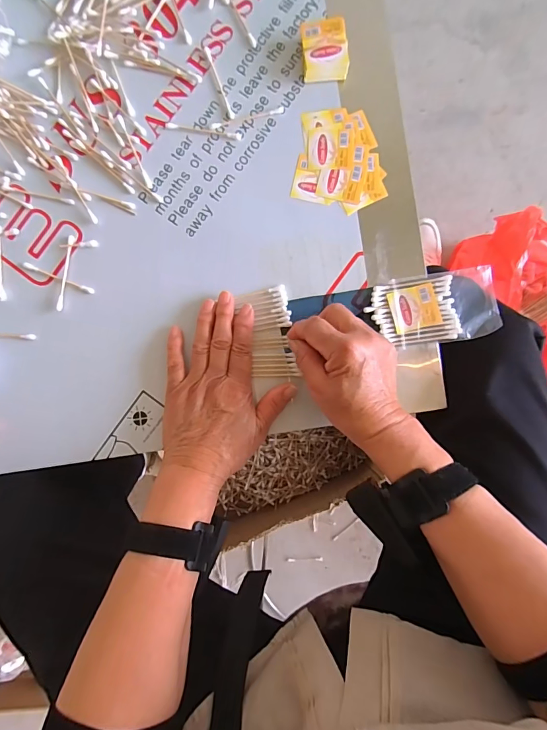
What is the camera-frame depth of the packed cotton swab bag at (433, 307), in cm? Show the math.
Edges: (371, 319), (495, 297)
Actual size parallel to the image plane ~ 11.9 cm
Size in pixels = sqrt((495 - 371)**2 + (319 - 297)**2) = 126 px
Focal length ~ 390 px
Distance = focal length * actual size / size in pixels = 390 * 11.9 / 126 = 36.8 cm
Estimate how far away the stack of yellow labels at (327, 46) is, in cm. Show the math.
Edges: (324, 18), (324, 82)
Actual size parallel to the image plane ~ 6.0 cm
Size in pixels = 82 - 18 = 64 px
Distance = focal length * actual size / size in pixels = 390 * 6.0 / 64 = 36.6 cm
